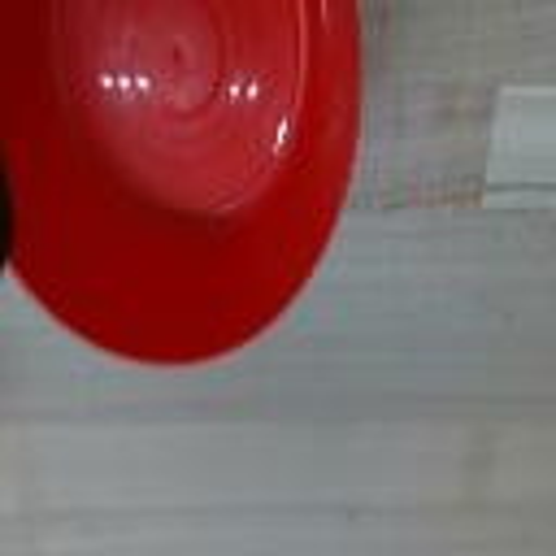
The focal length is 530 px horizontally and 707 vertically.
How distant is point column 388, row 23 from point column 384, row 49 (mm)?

Straight line: 6 millimeters.

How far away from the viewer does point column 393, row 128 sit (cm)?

Somewhere near 19.2 centimeters.

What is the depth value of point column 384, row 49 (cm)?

Estimated at 18.5 centimeters.

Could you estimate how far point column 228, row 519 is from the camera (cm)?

Around 22.6 centimeters.

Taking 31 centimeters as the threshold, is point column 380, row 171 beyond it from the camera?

nope

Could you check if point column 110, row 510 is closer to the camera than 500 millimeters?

yep

